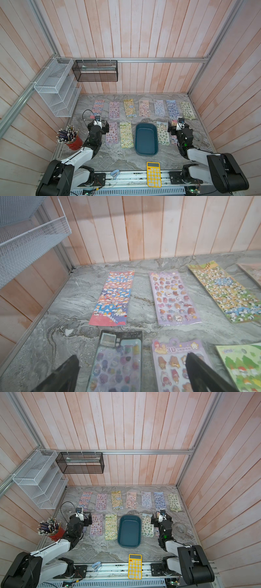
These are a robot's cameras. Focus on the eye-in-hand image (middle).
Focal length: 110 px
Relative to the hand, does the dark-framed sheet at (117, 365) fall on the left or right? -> left
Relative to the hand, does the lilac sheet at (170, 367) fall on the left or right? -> right
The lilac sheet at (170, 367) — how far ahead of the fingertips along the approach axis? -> approximately 5.6 centimeters
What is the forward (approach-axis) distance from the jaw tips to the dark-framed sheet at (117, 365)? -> approximately 6.4 centimeters
